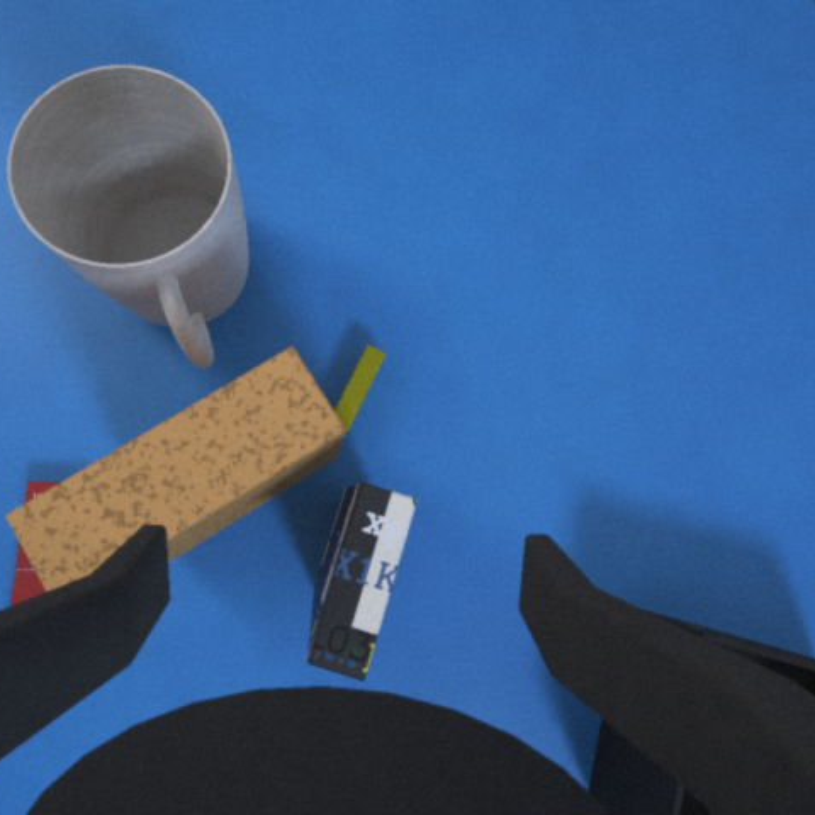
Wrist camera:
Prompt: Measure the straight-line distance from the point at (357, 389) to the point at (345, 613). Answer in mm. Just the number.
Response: 168

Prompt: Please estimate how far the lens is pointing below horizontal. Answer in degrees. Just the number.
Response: 78

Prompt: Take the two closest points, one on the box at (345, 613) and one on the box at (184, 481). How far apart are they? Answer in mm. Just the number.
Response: 18

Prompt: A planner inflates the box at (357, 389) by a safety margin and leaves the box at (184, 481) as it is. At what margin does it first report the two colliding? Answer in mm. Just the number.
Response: 6

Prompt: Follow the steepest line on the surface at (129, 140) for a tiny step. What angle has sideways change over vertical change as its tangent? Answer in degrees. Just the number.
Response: 3

